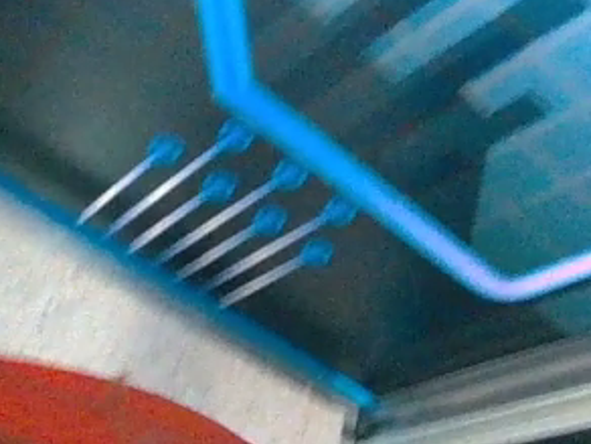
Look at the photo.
1. the point at (x=39, y=140) further from lens than the point at (x=543, y=438)
Yes or no?
No.
2. Quick one: depth of the point at (x=573, y=37)? Tell me briefly.
Close to 323 mm.
3. For the log: distance between the point at (x=349, y=290) and the point at (x=314, y=209)? Tell me briefly.
Around 78 mm, point to point.
4. Find the depth of the point at (x=314, y=209). Tell me briefly.
Estimated at 435 mm.
5. Compute the norm of the vector from the point at (x=565, y=215) to the point at (x=39, y=140). Tell me briefly.
Best guess: 280 mm.
6. Check which of the point at (x=349, y=290) and the point at (x=565, y=215) is farther from the camera. Tell me briefly.
the point at (x=349, y=290)
7. How far from the camera would you say the point at (x=571, y=45) is? Tell me briefly.
Close to 326 mm.
